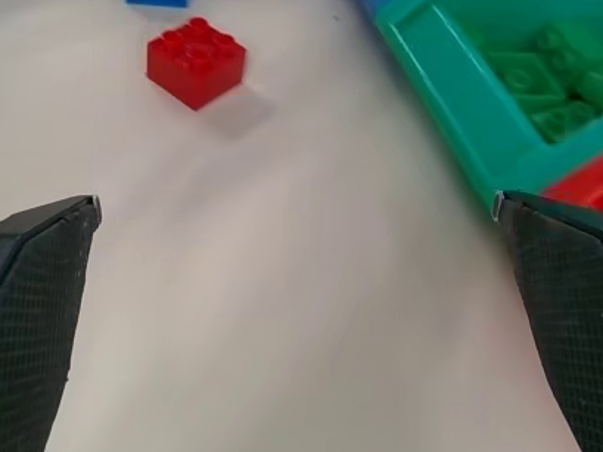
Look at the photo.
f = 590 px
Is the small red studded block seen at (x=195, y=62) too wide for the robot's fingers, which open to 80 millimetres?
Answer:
no
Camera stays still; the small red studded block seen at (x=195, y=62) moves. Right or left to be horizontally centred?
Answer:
right
